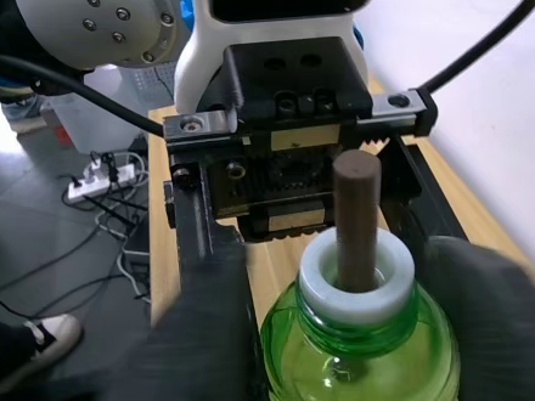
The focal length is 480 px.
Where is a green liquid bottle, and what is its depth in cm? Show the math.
Location: (364, 365)
Edges: (266, 371), (454, 342)
Span in the image = √((454 - 266)² + (371 - 342)²) = 190 px
True span ≈ 3.7 cm
Distance = focal length · true span / span in the image = 480 · 3.7 / 190 = 9.3 cm
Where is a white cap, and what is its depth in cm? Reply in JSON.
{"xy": [373, 306], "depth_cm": 7.5}
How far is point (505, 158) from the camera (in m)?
0.44
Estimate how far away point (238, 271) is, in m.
0.09
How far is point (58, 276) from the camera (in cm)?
116.9
